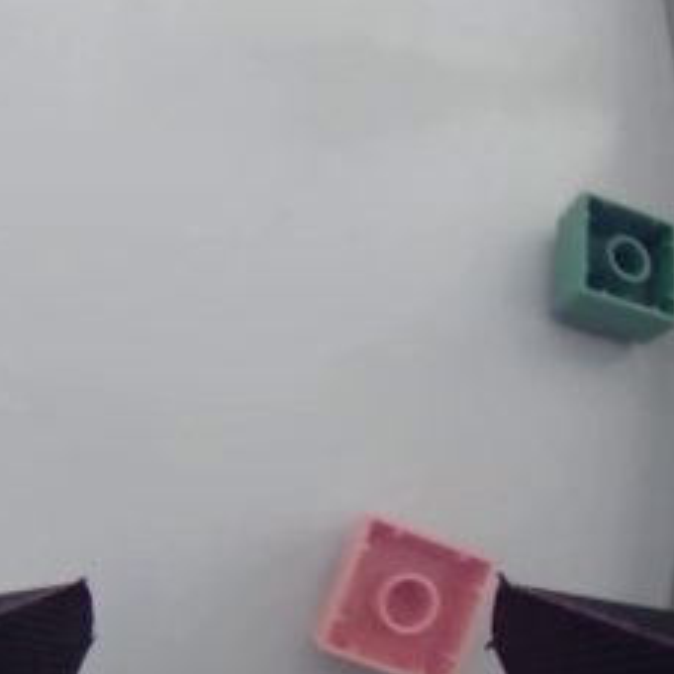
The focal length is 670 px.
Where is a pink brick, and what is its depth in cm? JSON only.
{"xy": [414, 580], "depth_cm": 14.2}
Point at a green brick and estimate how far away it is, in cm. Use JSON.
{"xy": [610, 295], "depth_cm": 15.7}
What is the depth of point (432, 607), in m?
0.141
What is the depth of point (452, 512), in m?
0.167
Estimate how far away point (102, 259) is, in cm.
17.6
